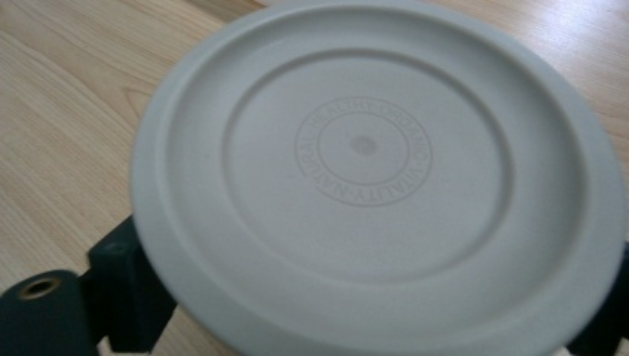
Find how much deeper the surface at 140,73 is than the surface at 110,294 in this image. Answer in inches. Leave out the unit. Answer: 5.0
What's the spatial distance between the surface at 263,76 and the surface at 110,294? Answer in inches. Leave out the unit. Answer: 2.4
What's the 3D distance the surface at 89,45 to the surface at 224,68? Answer in inches. Leave out the unit. Answer: 7.2
